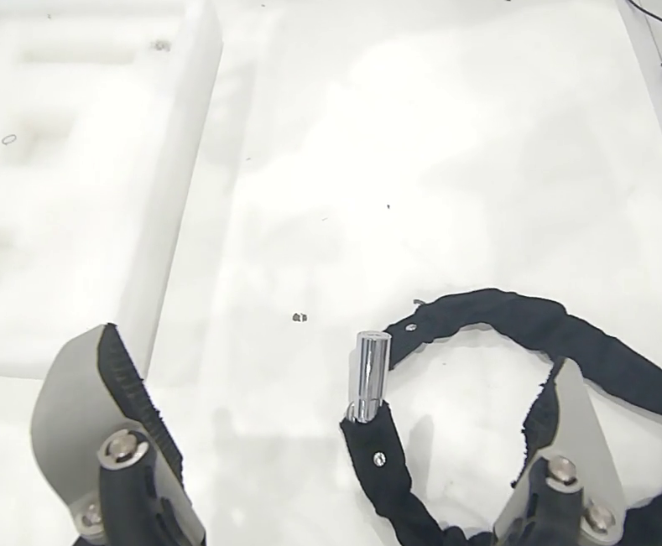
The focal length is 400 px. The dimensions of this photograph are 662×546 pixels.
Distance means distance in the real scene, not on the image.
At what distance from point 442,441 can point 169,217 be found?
230 mm

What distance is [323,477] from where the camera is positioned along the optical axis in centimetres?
21.8

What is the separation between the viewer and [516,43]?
0.378 metres

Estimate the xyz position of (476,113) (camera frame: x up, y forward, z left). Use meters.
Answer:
(0.129, 0.341, -0.118)

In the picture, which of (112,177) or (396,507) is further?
(112,177)

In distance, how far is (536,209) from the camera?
29.9 cm

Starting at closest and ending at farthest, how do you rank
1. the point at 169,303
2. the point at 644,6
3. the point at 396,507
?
the point at 396,507
the point at 169,303
the point at 644,6

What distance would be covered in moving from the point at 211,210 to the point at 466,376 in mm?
211

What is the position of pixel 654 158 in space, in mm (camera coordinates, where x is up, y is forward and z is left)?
(94, 320, -260)

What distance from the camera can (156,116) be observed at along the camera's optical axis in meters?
0.292

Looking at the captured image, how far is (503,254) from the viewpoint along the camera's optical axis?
0.283m

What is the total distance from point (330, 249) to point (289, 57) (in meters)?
0.189

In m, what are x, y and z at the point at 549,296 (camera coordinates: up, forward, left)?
(-0.015, 0.268, -0.149)

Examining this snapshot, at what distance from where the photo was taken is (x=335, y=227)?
29.3cm

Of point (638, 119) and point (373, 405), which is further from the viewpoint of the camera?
point (638, 119)

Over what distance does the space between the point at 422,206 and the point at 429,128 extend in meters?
0.074

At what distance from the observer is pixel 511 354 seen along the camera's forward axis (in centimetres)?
24.9

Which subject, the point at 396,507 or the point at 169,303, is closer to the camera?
the point at 396,507

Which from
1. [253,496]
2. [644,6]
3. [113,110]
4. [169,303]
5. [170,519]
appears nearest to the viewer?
[170,519]

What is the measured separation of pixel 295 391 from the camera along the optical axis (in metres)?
0.241

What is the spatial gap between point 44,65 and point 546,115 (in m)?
0.400

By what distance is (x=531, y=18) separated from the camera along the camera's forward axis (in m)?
0.393

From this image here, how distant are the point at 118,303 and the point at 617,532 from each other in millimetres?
239
